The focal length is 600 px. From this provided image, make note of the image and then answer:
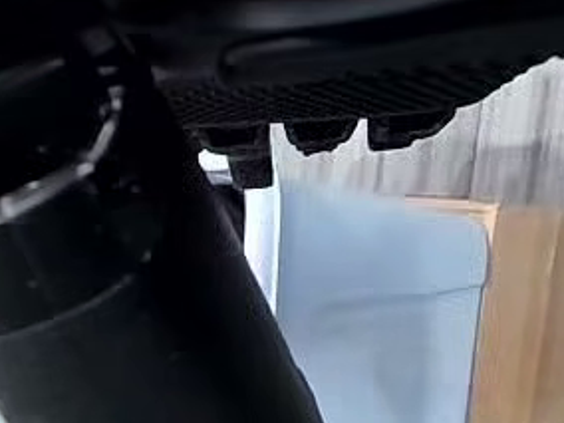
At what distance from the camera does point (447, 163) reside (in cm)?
96.7

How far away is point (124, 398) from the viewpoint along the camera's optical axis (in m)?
0.061

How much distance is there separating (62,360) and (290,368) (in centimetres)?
3.0

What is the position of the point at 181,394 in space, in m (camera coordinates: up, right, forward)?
(-0.020, -0.011, 0.063)

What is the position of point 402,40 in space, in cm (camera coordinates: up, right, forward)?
(1.7, 1.2, 6.3)

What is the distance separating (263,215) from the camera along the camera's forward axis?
49.2 cm

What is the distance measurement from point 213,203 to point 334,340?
0.498m

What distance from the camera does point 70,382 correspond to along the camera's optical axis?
2.33 inches

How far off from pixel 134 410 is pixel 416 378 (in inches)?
23.37

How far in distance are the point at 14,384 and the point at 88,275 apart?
0.015 meters

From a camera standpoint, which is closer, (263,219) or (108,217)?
(108,217)

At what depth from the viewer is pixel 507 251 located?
0.663m

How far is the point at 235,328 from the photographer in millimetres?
67

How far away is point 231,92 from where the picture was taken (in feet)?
0.239

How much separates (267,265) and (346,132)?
39.1cm

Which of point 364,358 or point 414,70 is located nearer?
point 414,70

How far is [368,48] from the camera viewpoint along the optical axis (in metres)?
0.064

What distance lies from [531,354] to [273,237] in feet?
1.246

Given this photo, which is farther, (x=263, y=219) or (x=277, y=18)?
(x=263, y=219)

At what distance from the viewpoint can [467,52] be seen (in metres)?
0.069

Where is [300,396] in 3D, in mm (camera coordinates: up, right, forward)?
(-24, 2, 76)
